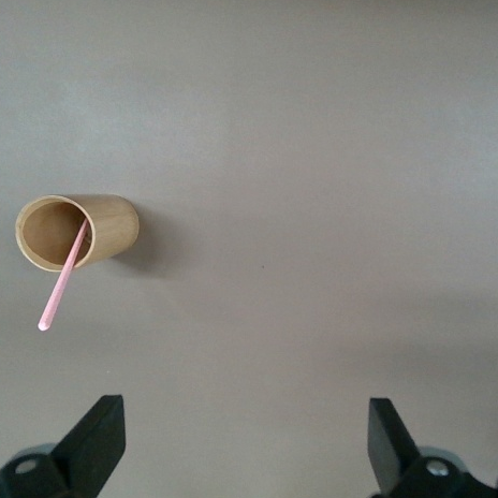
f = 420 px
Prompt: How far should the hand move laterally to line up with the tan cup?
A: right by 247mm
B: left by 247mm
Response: B

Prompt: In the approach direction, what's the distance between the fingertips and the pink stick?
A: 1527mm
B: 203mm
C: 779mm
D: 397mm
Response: B

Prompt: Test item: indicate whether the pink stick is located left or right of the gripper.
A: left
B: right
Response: A

